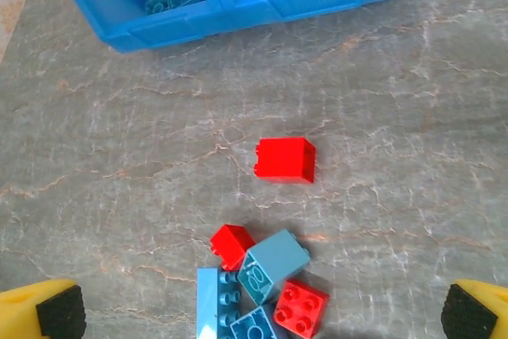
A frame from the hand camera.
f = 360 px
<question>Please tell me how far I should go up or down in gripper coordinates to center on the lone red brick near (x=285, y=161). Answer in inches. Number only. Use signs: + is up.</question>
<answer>-2.1</answer>
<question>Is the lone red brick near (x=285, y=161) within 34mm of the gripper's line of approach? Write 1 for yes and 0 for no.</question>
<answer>0</answer>
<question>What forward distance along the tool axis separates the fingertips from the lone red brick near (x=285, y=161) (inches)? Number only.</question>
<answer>7.3</answer>
